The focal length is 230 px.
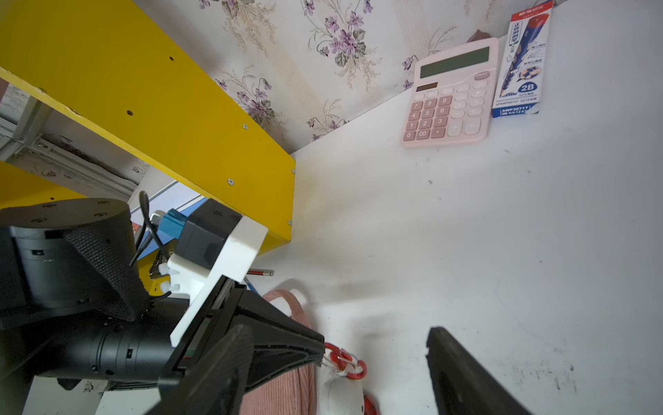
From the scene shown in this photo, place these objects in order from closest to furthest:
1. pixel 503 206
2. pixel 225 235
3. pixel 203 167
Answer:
pixel 225 235 → pixel 503 206 → pixel 203 167

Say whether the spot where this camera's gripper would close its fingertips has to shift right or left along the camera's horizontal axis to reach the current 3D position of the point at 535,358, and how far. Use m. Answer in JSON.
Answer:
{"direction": "right", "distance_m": 0.167}

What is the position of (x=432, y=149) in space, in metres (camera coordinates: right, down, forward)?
(0.147, -0.078, 0.345)

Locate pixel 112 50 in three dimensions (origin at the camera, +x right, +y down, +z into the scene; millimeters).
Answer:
(-253, -165, 265)

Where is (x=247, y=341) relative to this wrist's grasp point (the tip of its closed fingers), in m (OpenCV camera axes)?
(-0.040, 0.006, 0.010)

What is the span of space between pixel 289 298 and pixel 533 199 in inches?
12.42

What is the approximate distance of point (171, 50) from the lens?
33.9 centimetres

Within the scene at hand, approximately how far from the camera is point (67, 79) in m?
0.22

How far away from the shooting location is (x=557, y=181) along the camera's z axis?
24.1 cm

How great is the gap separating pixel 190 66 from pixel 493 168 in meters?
0.46

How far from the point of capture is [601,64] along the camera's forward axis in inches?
10.59

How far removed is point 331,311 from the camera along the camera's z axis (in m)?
0.31

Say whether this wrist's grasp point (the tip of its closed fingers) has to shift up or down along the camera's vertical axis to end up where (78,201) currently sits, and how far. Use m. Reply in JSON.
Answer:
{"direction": "up", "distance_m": 0.054}

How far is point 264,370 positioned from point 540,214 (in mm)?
297

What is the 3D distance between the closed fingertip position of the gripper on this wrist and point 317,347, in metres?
0.12

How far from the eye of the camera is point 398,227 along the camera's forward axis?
0.32m

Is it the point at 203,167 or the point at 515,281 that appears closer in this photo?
the point at 515,281

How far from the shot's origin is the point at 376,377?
24.9cm

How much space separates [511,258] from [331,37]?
42.1 centimetres

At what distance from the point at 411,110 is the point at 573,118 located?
0.637ft

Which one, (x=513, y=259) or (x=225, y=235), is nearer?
(x=225, y=235)

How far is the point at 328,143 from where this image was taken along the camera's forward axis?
1.655ft

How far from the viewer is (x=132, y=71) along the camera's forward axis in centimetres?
27.7

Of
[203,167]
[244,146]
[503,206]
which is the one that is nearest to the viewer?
[503,206]

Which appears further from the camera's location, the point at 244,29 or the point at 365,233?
the point at 244,29

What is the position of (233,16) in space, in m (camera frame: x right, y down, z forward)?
(-0.172, -0.304, 0.399)

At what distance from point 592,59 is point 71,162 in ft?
3.55
